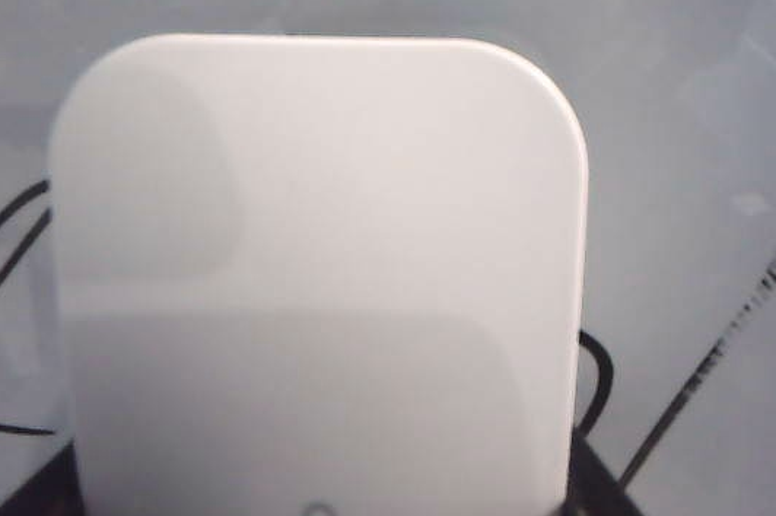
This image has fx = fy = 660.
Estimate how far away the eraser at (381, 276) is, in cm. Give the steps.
Actual span: about 6.8 cm
Endpoints: (57, 276), (582, 276)
Span in the image = 582 - 57 = 525 px
Depth = focal length * actual span / span in the image = 660 * 6.8 / 525 = 8.5 cm
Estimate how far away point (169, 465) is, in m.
0.089
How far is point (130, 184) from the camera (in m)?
0.084
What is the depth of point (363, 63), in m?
0.083
